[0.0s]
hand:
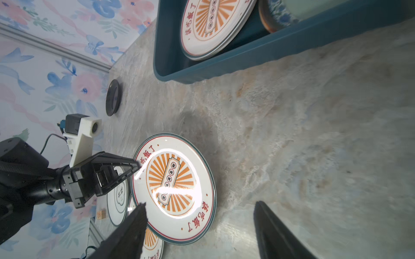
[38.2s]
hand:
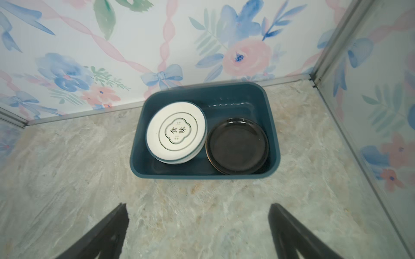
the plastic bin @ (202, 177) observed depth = 0.313 metres.
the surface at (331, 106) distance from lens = 0.453 metres.
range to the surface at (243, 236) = 0.312 metres.
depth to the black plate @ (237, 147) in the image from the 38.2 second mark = 0.371 metres.
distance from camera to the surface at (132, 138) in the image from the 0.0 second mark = 0.484 metres.
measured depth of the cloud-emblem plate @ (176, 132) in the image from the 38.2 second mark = 0.428 metres.
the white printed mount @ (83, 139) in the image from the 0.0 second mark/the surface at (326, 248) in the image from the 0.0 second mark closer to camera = The surface at (326, 248) in the image from the 0.0 second mark.
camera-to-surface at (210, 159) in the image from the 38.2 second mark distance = 0.371 metres.
